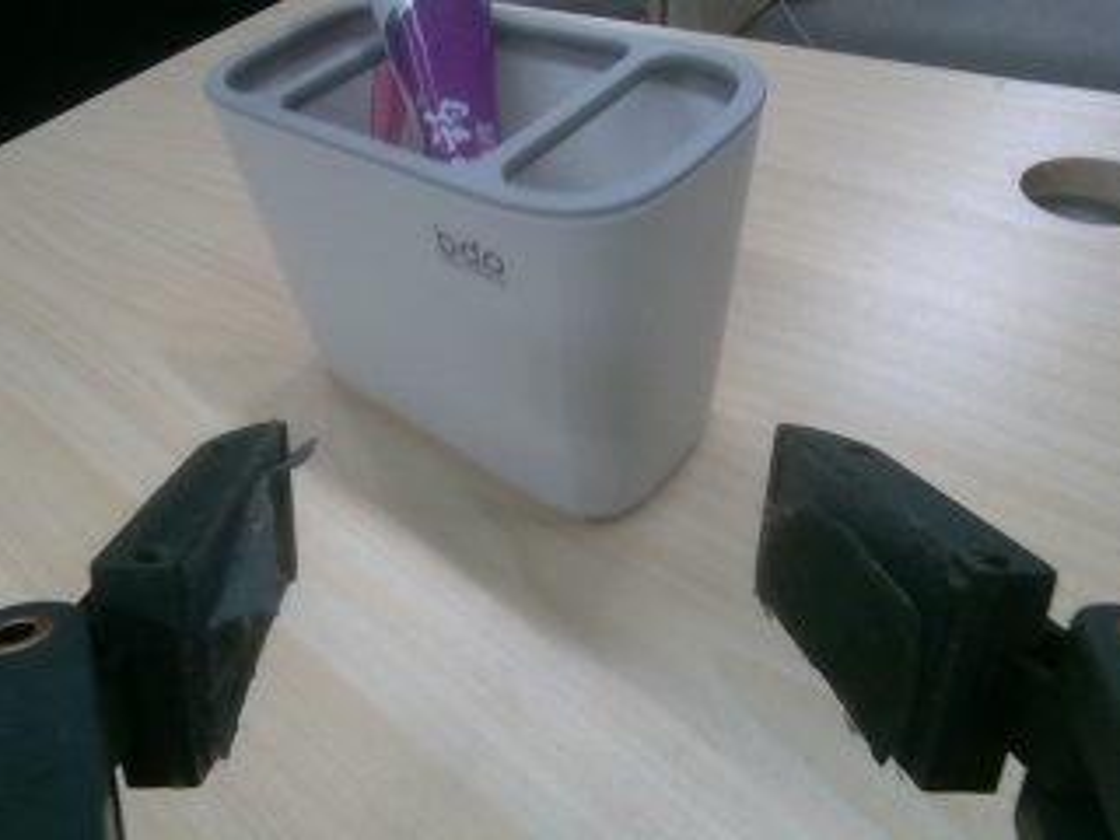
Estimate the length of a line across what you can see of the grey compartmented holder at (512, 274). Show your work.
Physical span ≈ 13.8 cm
Opposite edges: (259, 208), (728, 291)
Apparent span = sqrt((728 - 259)^2 + (291 - 208)^2) = 476 px
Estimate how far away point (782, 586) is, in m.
0.09
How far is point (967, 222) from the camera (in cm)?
30.4
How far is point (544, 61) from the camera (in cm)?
21.6
